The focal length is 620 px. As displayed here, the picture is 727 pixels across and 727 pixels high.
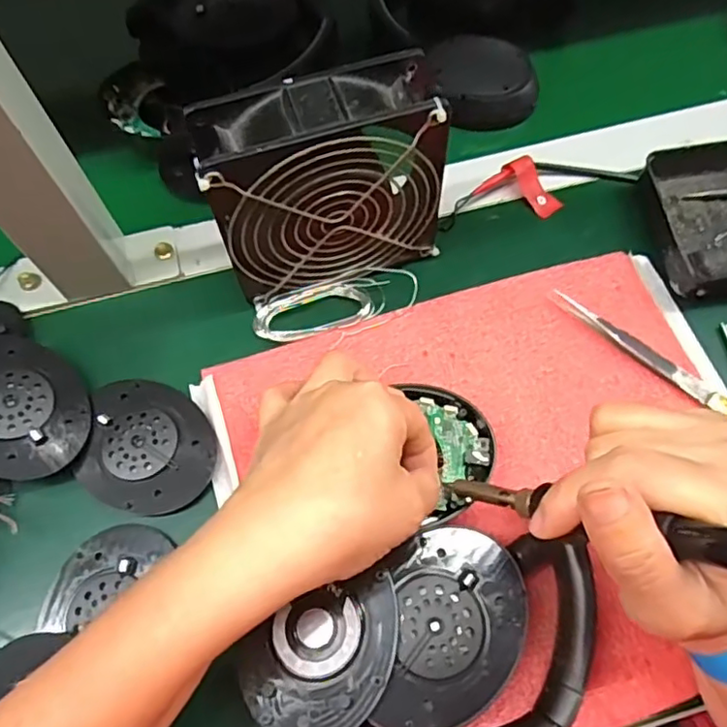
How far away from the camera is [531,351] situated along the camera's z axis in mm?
354

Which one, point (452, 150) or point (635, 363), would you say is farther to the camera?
point (452, 150)

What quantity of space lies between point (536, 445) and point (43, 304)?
0.308 m

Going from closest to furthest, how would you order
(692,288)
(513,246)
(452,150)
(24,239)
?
(24,239)
(692,288)
(513,246)
(452,150)

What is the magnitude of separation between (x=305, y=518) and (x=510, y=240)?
0.835ft

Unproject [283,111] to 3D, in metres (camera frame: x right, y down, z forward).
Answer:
(-0.037, -0.117, 0.286)

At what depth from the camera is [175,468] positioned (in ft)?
1.090

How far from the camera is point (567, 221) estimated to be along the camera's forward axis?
39.8 centimetres

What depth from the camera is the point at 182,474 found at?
0.332 meters

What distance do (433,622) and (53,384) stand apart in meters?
0.239

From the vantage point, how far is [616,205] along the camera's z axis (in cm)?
39.9

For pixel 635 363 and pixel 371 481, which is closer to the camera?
pixel 371 481

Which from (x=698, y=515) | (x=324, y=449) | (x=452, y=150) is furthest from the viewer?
(x=452, y=150)

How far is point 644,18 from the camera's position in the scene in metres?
0.515

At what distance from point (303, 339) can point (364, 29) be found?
27.2cm

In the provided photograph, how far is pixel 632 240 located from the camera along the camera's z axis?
0.389 metres

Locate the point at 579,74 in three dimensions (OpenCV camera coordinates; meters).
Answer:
(0.195, -0.261, 0.555)

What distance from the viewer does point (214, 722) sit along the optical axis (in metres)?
0.282

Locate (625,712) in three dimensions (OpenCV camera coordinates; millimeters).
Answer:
(119, 158, 278)

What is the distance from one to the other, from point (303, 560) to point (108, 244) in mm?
236

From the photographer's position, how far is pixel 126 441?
0.335 meters

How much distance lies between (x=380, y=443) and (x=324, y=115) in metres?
0.151

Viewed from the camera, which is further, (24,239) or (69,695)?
(24,239)
